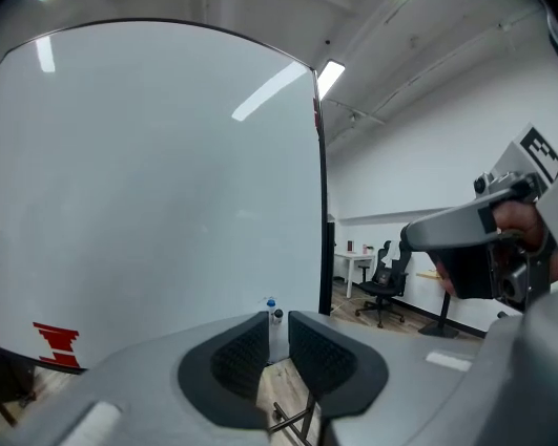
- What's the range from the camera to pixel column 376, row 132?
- 263.8 centimetres
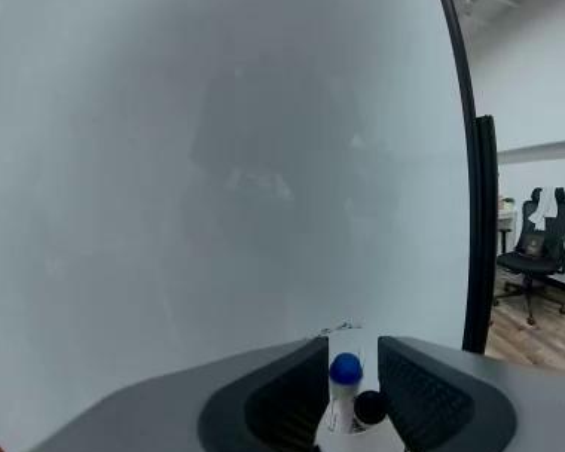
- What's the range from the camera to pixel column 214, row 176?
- 14.0 centimetres
